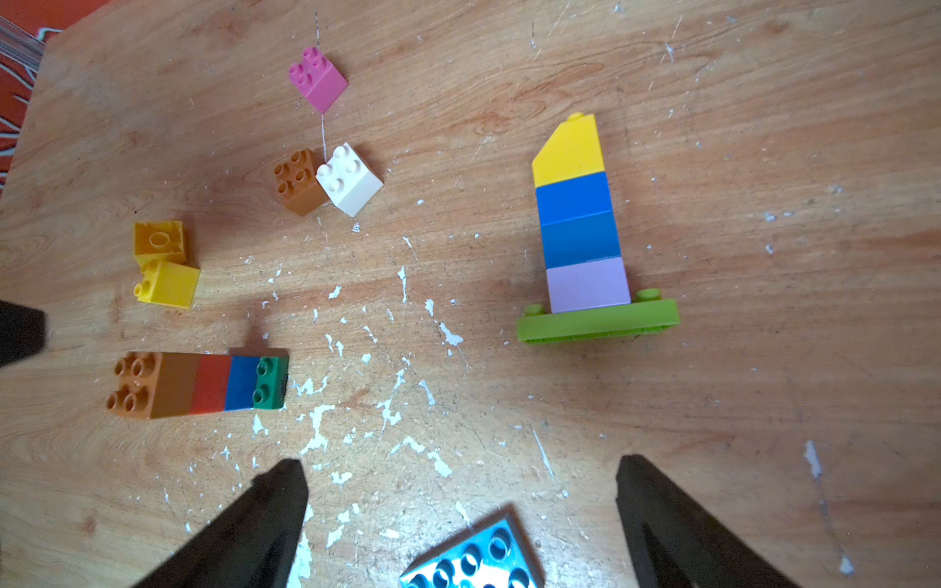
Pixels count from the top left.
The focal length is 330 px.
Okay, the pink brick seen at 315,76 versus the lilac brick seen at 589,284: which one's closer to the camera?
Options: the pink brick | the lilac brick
the lilac brick
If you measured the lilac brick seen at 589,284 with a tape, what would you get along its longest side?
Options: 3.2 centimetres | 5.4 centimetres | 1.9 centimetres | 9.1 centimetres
3.2 centimetres
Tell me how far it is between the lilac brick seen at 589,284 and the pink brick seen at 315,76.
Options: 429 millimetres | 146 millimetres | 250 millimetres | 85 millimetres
250 millimetres
